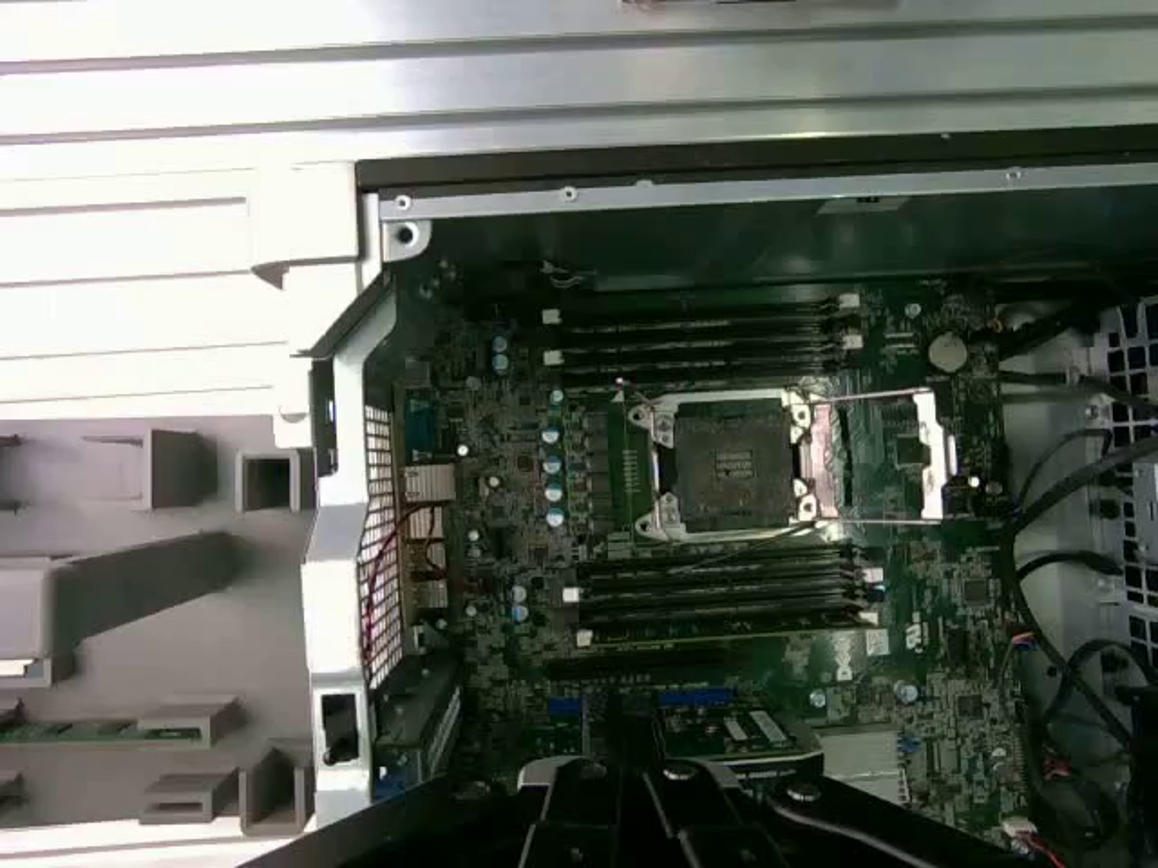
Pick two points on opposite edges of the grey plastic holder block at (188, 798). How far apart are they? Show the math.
True span ≈ 2.4 cm
Opposite edges: (187, 772), (189, 823)
Apparent span = sqrt((189 - 187)^2 + (823 - 772)^2) = 51 px
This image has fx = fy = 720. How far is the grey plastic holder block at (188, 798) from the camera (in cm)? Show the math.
Depth = focal length * true span / apparent span = 720 * 2.4 / 51 = 33.9 cm
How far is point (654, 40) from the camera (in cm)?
38.9
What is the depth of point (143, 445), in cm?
33.3
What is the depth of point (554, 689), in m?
0.36
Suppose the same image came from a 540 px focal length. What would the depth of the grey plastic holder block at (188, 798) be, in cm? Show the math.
Depth = focal length * true span / apparent span = 540 * 2.4 / 51 = 25.4 cm
